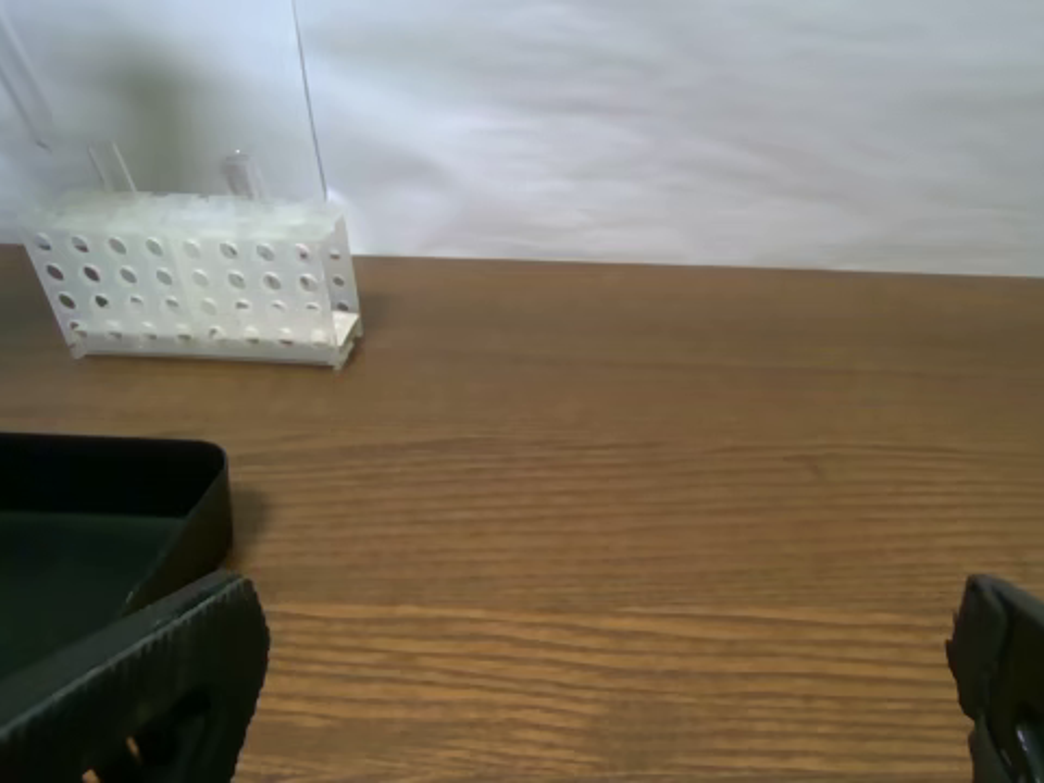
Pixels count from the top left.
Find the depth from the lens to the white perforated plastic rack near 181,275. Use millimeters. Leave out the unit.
429
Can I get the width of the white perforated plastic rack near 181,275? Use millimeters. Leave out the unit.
101
